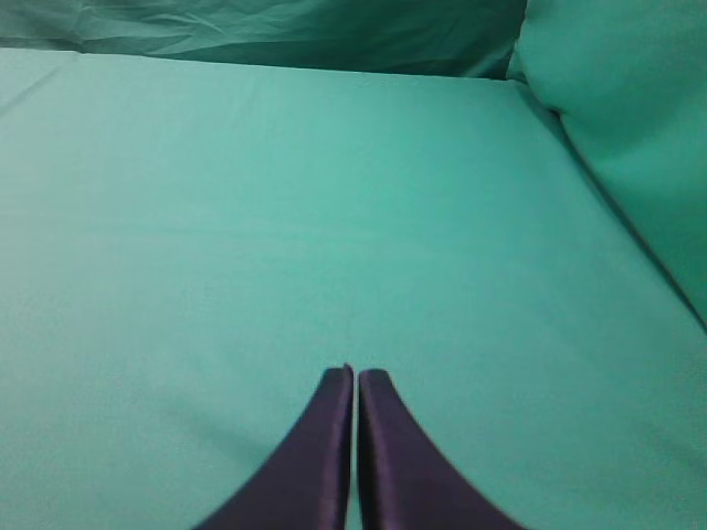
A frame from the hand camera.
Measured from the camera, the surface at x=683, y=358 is 313 mm away.
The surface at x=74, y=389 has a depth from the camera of 282 mm.
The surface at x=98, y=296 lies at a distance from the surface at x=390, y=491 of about 310 mm.
